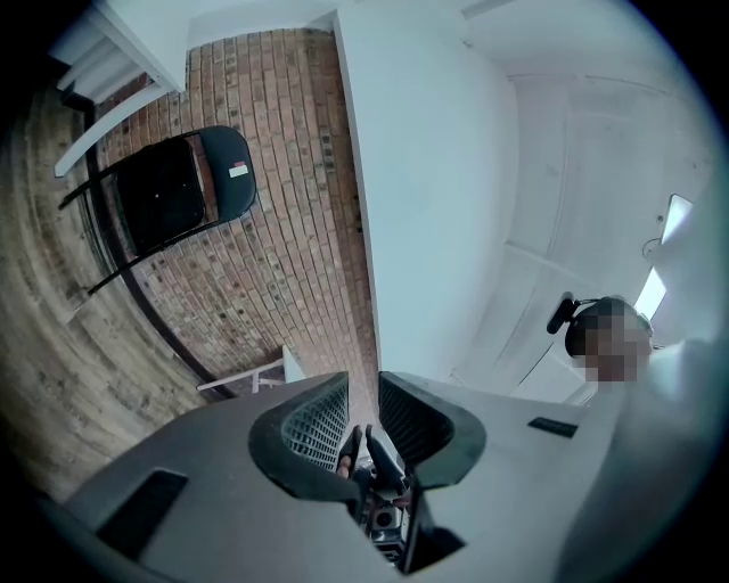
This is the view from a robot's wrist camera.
- What distance separates the point at (289, 302) from the camera in inches? Number only.
= 39.5
- What distance separates the point at (482, 341) from the camera in inches? Number only.
= 88.8
- What distance separates the point at (458, 182) from the camera in inches? Number only.
= 36.8
- What distance separates the point at (457, 228) from the camera in inches? Number only.
= 43.6
